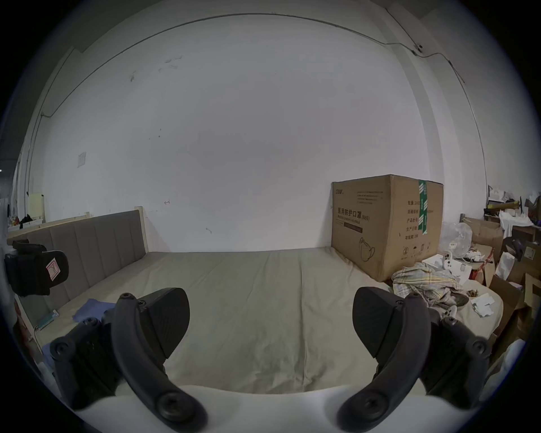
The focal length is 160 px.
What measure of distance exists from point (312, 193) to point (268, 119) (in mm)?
630

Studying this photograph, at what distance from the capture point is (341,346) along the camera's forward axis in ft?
1.018

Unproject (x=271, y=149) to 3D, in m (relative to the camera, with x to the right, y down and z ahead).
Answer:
(0.009, -0.472, 1.059)

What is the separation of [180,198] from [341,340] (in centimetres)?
123.2

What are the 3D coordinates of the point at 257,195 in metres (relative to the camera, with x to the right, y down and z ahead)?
(-0.087, -0.145, 1.101)

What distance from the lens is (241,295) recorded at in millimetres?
595

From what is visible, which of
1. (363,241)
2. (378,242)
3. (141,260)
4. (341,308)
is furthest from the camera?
(141,260)

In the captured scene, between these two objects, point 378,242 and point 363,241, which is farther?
point 363,241

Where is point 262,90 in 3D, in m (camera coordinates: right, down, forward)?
(-0.064, -0.969, 0.981)

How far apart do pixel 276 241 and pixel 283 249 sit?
0.082 metres

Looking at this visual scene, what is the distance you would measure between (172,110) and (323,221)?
151.1cm

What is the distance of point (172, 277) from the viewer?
0.701m

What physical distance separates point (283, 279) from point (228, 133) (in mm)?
1009

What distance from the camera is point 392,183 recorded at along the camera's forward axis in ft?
1.796

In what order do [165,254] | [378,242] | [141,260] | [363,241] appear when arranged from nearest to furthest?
[378,242] → [363,241] → [141,260] → [165,254]

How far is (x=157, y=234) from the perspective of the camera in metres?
1.076

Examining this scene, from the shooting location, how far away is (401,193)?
55.4 cm

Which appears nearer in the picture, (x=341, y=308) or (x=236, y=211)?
(x=341, y=308)

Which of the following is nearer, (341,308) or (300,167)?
(341,308)

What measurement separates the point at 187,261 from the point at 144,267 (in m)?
0.299

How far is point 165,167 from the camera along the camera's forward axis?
1.018m

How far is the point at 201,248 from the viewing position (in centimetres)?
112.0

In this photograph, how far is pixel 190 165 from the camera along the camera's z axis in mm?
1035
